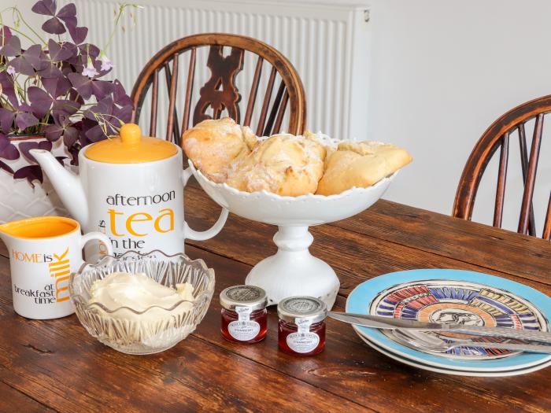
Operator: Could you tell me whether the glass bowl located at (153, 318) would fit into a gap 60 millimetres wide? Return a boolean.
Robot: false
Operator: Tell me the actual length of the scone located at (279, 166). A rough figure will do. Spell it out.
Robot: ninety-six millimetres
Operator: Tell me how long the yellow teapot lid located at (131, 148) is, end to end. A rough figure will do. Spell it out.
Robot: ninety-four millimetres
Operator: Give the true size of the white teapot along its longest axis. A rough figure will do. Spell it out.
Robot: two hundred eleven millimetres
